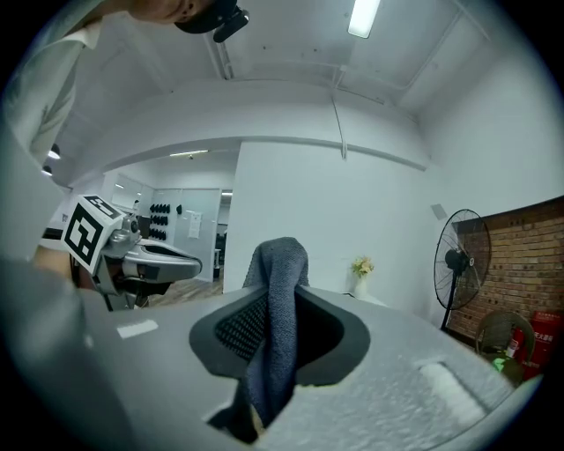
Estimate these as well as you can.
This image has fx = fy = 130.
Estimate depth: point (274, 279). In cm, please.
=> Somewhere near 9.8 cm.
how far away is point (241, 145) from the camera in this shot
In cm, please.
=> The depth is 120.3 cm.
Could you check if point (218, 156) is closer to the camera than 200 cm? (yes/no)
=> No
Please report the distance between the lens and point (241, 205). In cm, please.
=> About 112.4 cm.
